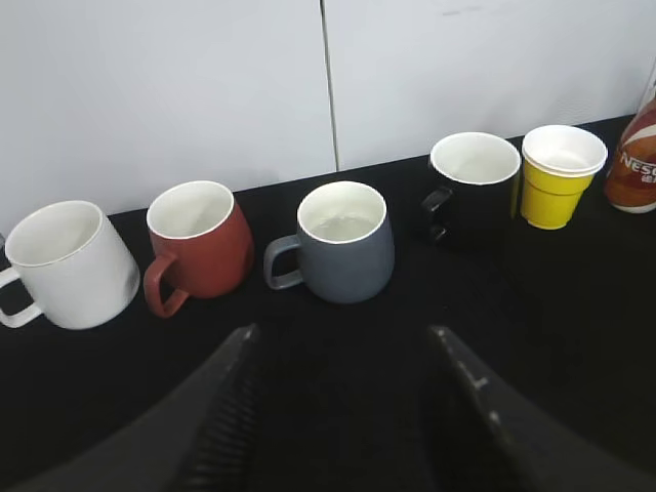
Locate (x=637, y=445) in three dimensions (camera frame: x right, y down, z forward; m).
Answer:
(0.215, 0.152, 0.354)

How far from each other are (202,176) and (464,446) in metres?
0.547

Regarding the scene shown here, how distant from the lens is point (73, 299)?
0.450 metres

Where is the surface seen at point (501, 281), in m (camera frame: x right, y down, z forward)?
(0.161, 0.049, 0.470)

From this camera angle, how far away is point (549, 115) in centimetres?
63.7

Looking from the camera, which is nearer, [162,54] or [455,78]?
[162,54]

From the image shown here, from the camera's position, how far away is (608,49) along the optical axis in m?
0.590

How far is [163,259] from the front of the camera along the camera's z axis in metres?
0.439

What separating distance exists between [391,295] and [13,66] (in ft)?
1.353

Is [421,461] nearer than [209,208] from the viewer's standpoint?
Yes

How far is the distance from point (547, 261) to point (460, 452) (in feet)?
1.442

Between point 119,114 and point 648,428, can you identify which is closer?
point 648,428

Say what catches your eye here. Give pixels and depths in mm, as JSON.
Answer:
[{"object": "white mug", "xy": [67, 261], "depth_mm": 427}, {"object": "gray cup", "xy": [343, 251], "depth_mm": 418}]

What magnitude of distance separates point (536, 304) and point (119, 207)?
1.528 ft

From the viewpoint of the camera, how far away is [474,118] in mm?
617

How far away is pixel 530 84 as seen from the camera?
0.602m

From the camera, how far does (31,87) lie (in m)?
0.491

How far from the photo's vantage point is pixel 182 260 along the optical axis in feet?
1.470
